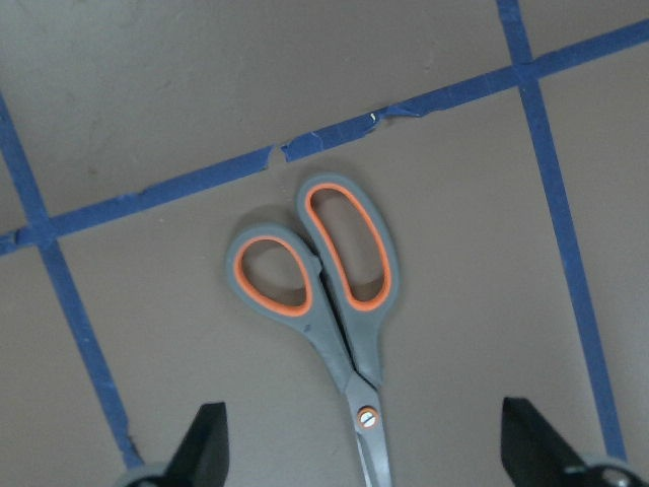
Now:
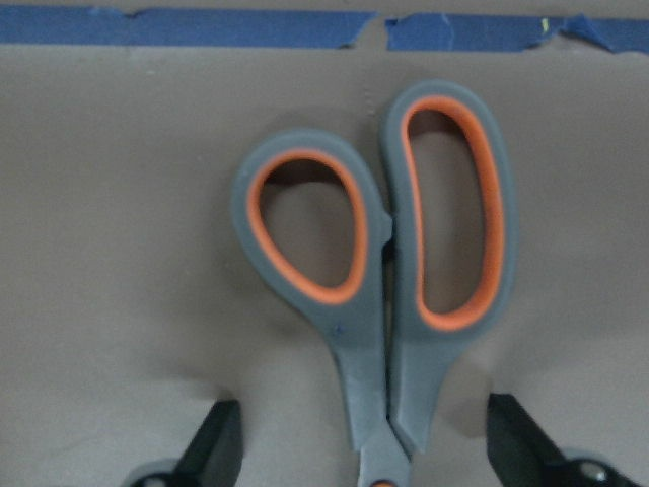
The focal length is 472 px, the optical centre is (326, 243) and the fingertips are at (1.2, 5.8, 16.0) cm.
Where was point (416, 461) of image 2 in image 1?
[380, 388]
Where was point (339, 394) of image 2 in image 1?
[321, 364]
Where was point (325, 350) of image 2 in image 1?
[303, 342]
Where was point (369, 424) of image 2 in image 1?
[345, 376]
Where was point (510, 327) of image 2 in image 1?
[413, 295]
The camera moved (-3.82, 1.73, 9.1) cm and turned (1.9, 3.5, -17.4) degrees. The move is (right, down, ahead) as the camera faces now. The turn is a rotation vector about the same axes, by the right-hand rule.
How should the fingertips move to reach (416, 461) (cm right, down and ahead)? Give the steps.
Same point in image 1: (380, 388)
Lens distortion: small
Without the rotation = (380, 388) rotated by (-1.9, -3.5, 17.4) degrees = (303, 410)
Parallax in x = 303 - 416 = -113 px
Pixels from centre = 303 - 326 = -23 px
Depth = (focal length * move right - pixels from centre * move ahead) / parallax = (472 * (-3.82) - (-23) * 9.1) / (-113) = (-1803.04 - (-209.3)) / (-113) = -1593.74 / (-113) = 14.1 cm
Right of the camera = (x - centre x) * depth / focal length = (416 - 326) * 14.1 / 472 = 2.7 cm
Down from the camera = (y - centre y) * depth / focal length = (461 - 243) * 14.1 / 472 = 6.5 cm
From the fingertips = (right, down, depth) - fingertips = (2.7, 6.5, 14.1) - (1.2, 5.8, 16.0) = (1.5, 0.7, -1.9) cm
Between the fingers? yes
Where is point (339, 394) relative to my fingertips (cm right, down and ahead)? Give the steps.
Same point in image 1: (321, 364)
Lens distortion: small
Without the rotation = (321, 364) rotated by (-1.9, -3.5, 17.4) degrees = (253, 370)
Parallax in x = 253 - 339 = -86 px
Pixels from centre = 253 - 326 = -73 px
Depth = (focal length * move right - pixels from centre * move ahead) / parallax = (472 * (-3.82) - (-73) * 9.1) / (-86) = (-1803.04 - (-664.3)) / (-86) = -1138.74 / (-86) = 13.2 cm
Right of the camera = (x - centre x) * depth / focal length = (339 - 326) * 13.2 / 472 = 0.4 cm
Down from the camera = (y - centre y) * depth / focal length = (394 - 243) * 13.2 / 472 = 4.2 cm
From the fingertips = (right, down, depth) - fingertips = (0.4, 4.2, 13.2) - (1.2, 5.8, 16.0) = (-0.8, -1.6, -2.8) cm
Between the fingers? no
